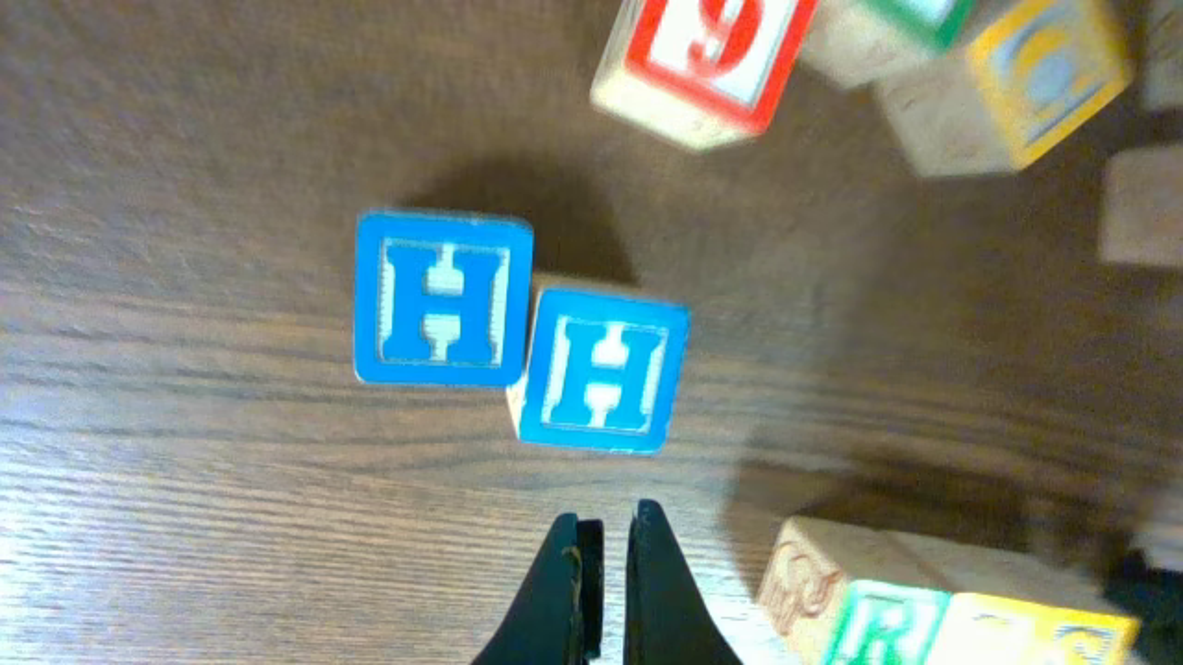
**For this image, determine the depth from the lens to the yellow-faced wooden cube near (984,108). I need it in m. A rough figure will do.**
The depth is 0.13 m.

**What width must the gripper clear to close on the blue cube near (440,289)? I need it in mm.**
It's about 30 mm across.

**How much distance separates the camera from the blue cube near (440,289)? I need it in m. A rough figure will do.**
It's roughly 0.11 m from the lens.

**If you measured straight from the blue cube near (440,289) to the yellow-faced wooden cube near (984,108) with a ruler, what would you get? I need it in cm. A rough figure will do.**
I'd say 12 cm.

